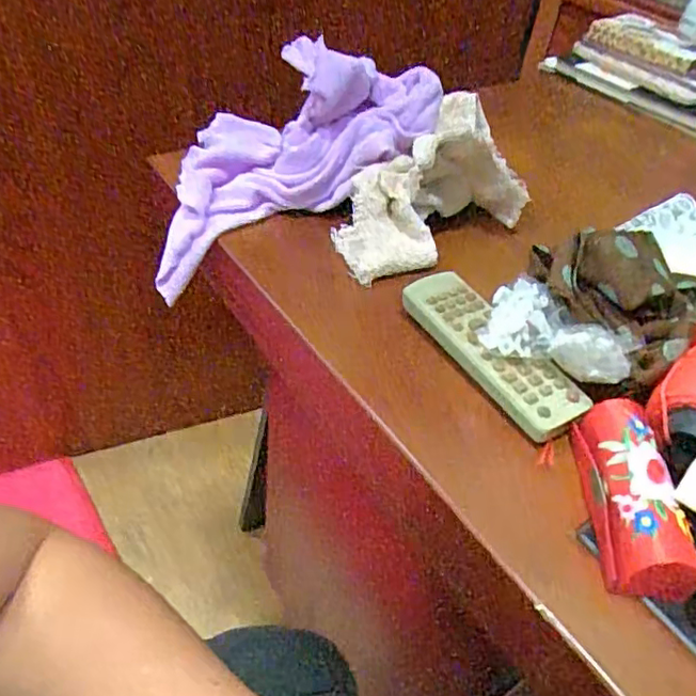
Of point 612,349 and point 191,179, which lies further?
point 191,179

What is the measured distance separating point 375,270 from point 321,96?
0.119 meters

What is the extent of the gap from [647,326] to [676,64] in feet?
1.493

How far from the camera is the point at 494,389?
0.339 metres

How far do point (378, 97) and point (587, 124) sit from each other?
35.8 centimetres

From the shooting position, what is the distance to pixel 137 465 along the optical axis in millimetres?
1223

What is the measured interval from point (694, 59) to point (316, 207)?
18.42 inches

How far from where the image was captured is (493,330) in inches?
13.45

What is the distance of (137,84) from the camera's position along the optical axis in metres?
0.501

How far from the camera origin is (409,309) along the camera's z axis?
0.373 meters

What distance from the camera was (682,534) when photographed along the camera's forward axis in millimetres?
258

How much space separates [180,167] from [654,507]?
37.9cm

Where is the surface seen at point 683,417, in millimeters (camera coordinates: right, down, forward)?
(156, 32, 297)

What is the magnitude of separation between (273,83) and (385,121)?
0.262 ft

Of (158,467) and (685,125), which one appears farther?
(158,467)

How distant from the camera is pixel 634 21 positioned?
2.291ft

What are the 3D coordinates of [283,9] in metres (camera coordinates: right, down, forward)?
(-0.039, -0.203, 0.382)

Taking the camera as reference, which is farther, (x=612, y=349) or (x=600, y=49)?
(x=600, y=49)

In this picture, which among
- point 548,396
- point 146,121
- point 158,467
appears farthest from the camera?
point 158,467

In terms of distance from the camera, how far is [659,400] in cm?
30.8

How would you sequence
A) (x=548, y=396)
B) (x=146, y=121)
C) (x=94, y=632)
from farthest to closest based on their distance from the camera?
(x=146, y=121), (x=548, y=396), (x=94, y=632)

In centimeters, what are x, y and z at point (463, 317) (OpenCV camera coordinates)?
(6.7, -1.7, 36.8)

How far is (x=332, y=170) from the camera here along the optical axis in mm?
446
